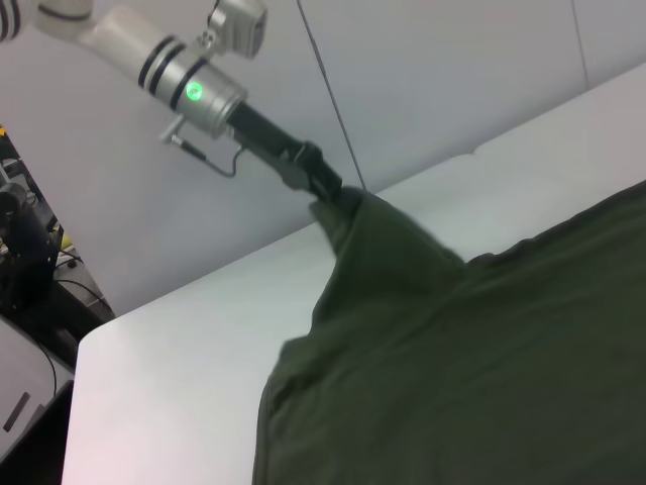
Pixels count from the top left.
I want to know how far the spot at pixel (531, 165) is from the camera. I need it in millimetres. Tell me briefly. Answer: Depth: 764mm.
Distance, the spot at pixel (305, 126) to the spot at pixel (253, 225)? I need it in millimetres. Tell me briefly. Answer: Straight line: 156mm.
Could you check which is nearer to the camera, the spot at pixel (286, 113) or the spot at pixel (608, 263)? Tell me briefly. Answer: Going with the spot at pixel (608, 263).
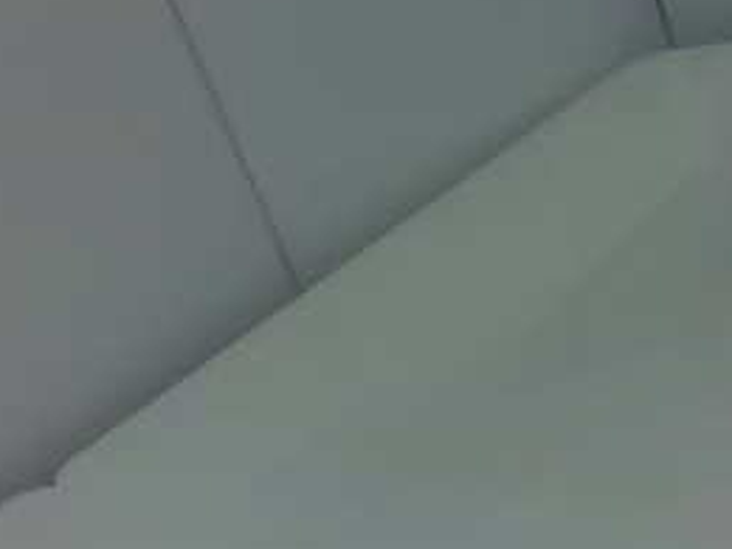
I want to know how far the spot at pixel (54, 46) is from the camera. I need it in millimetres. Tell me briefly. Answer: Depth: 1013mm.
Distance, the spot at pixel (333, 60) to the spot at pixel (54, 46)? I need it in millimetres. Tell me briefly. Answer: Straight line: 201mm.
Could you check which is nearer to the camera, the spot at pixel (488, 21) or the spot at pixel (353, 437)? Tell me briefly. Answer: Going with the spot at pixel (353, 437).
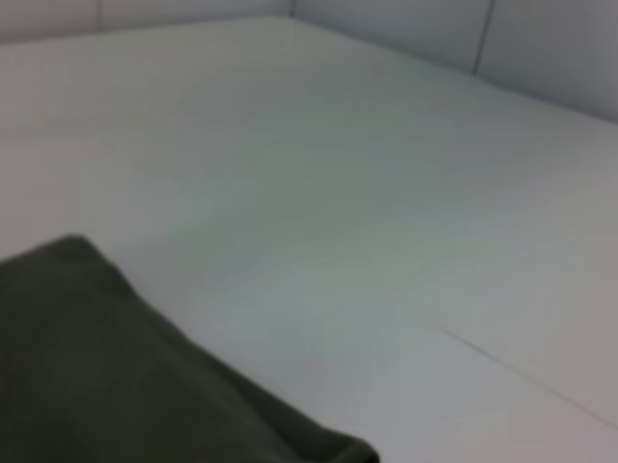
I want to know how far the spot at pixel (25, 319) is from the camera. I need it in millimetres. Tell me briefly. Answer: Depth: 360mm.
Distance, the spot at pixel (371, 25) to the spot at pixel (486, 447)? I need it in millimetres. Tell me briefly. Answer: Straight line: 858mm.
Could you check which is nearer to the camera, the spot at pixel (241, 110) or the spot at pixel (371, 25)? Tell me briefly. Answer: Going with the spot at pixel (241, 110).
